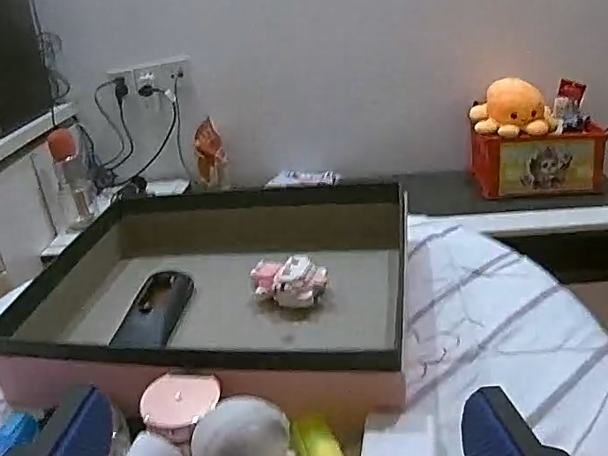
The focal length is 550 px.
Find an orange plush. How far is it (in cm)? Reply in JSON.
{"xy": [512, 107], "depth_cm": 114.6}
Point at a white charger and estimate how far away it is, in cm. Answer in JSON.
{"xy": [399, 442], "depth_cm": 26.0}
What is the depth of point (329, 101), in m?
1.396
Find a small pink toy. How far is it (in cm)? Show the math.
Location: (296, 282)
Opposite edges: (251, 281), (326, 281)
Apparent span = 326 - 251 = 75 px
Actual span ≈ 5.8 cm
Depth = focal length * actual span / apparent span = 550 * 5.8 / 75 = 42.5 cm
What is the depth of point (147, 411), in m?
0.267
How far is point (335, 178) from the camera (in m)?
1.441
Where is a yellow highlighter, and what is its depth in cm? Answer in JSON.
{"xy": [311, 434], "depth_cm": 27.4}
